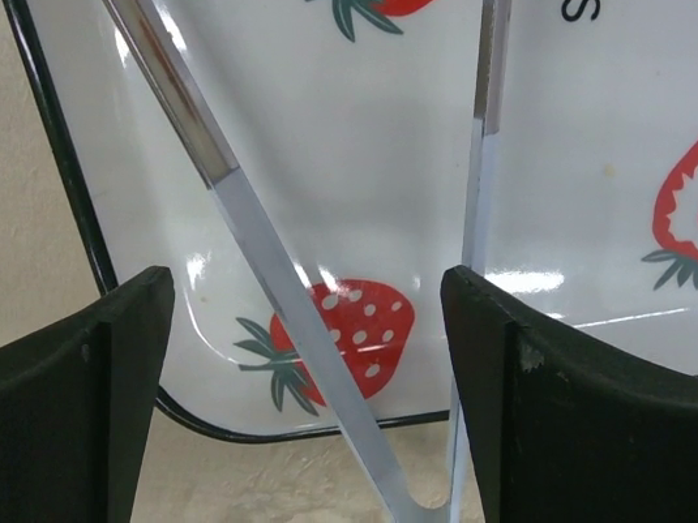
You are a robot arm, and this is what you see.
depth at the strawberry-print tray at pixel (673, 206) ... 7.1 inches
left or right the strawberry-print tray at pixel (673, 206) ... right
